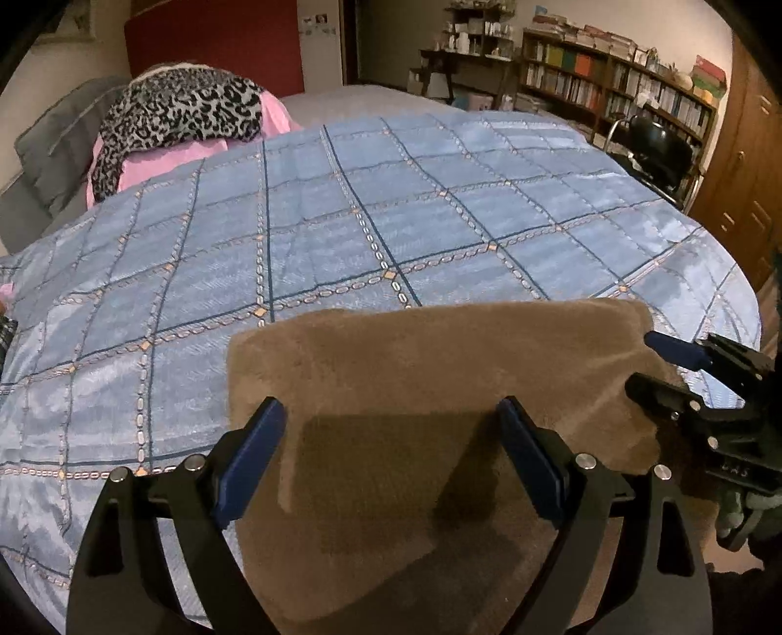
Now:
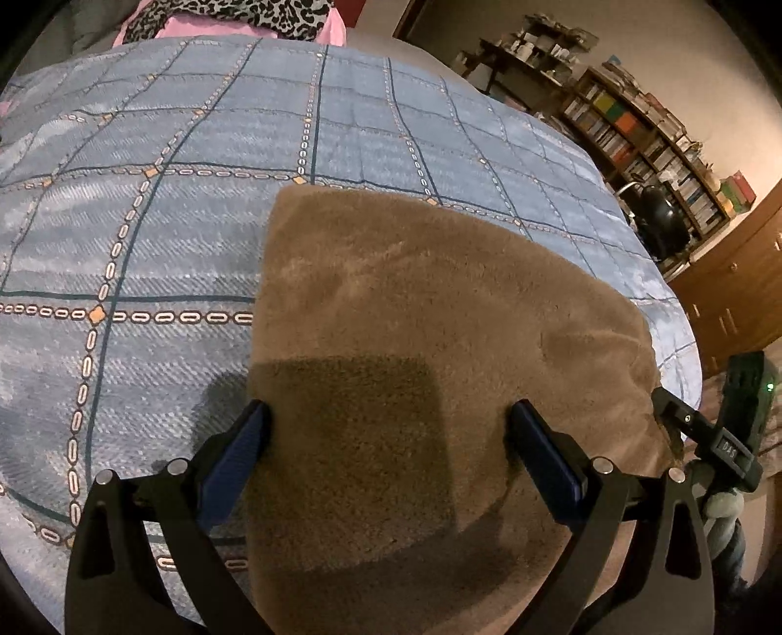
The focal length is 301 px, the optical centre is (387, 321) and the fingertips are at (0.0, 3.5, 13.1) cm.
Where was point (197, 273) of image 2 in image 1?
[200, 427]
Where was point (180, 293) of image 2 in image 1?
[192, 447]
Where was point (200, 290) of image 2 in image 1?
[205, 442]
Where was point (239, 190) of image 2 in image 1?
[214, 341]
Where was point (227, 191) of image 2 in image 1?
[205, 346]
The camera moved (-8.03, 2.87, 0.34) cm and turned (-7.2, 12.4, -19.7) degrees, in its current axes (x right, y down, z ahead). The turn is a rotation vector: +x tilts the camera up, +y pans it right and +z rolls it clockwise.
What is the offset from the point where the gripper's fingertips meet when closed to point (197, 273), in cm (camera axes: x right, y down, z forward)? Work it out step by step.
In image 1: (200, 427)
Lens distortion: too large to triangulate
Estimated depth ≈ 15.0 cm
Right of the camera ≈ -11.2 cm
Down from the camera ≈ -2.8 cm
From the fingertips = (right, down, depth) - fingertips = (-11.2, -2.8, 15.0) - (0.0, 3.5, 13.1) = (-11.2, -6.3, 1.9) cm
Would the fingertips close on that exact spot? no
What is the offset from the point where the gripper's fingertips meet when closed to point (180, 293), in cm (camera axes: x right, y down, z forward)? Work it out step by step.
In image 1: (192, 447)
Lens distortion: too large to triangulate
Estimated depth ≈ 14.1 cm
Right of the camera ≈ -11.7 cm
Down from the camera ≈ -1.6 cm
From the fingertips = (right, down, depth) - fingertips = (-11.7, -1.6, 14.1) - (0.0, 3.5, 13.1) = (-11.7, -5.1, 1.0) cm
Would the fingertips close on that exact spot? no
